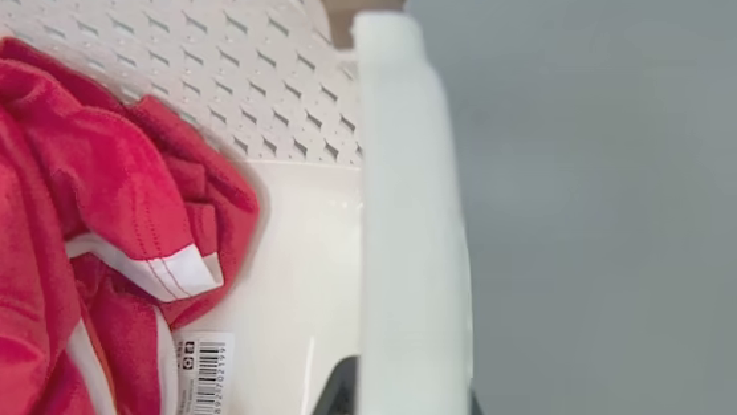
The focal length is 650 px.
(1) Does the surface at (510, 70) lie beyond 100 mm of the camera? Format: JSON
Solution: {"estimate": true}
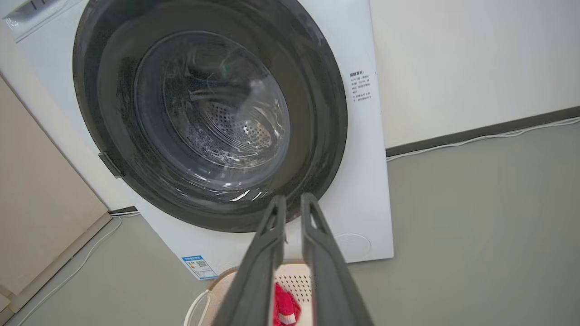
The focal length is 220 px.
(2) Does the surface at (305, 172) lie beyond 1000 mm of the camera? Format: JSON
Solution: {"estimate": false}
